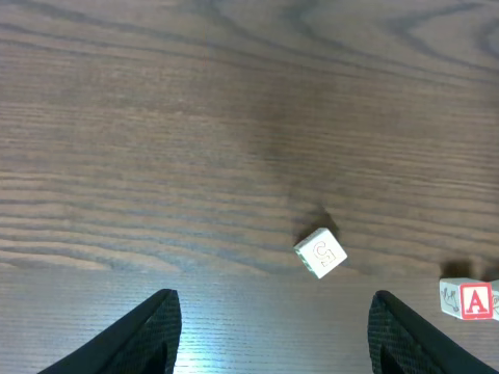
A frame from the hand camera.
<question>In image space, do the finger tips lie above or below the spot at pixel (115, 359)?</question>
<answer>above</answer>
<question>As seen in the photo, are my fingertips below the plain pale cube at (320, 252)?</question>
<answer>yes</answer>
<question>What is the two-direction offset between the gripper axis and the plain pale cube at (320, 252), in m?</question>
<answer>right by 0.041 metres, down by 0.099 metres</answer>
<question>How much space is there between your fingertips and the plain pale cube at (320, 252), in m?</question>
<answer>0.189 metres</answer>
